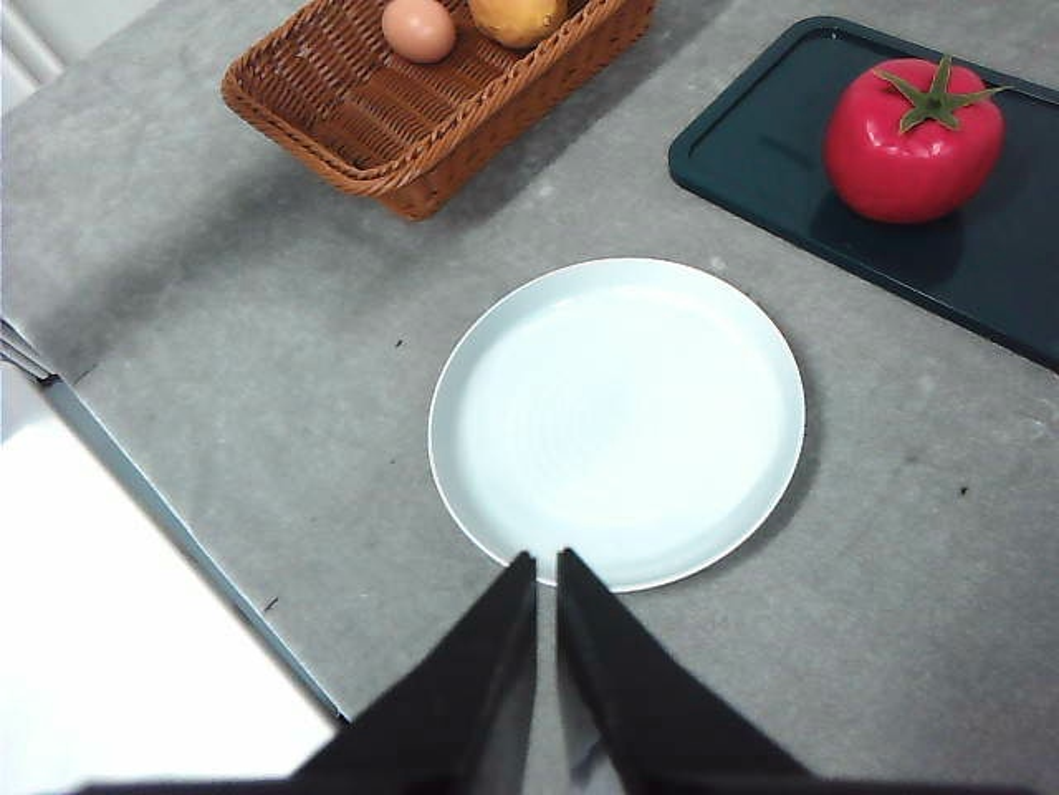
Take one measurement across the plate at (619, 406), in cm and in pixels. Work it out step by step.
Actual size: about 18.4 cm
Edges: (429, 424), (803, 424)
Size in pixels = 803 - 429 = 374 px
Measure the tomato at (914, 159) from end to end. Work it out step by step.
Actual size: about 7.9 cm
Edges: (910, 58), (917, 220)
Size in pixels = sqrt((917 - 910)^2 + (220 - 58)^2) = 162 px
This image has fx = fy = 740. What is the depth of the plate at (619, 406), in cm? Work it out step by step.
Depth = focal length * actual size / size in pixels = 740 * 18.4 / 374 = 36.4 cm
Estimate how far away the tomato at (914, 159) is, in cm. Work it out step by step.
Depth = focal length * actual size / size in pixels = 740 * 7.9 / 162 = 36.1 cm
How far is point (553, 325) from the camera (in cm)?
41.6
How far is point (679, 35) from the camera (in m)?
0.519
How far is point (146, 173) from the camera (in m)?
0.573
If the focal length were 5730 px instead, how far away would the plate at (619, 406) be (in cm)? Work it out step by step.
Depth = focal length * actual size / size in pixels = 5730 * 18.4 / 374 = 281.9 cm
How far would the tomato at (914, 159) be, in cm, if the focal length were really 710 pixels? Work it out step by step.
Depth = focal length * actual size / size in pixels = 710 * 7.9 / 162 = 34.6 cm
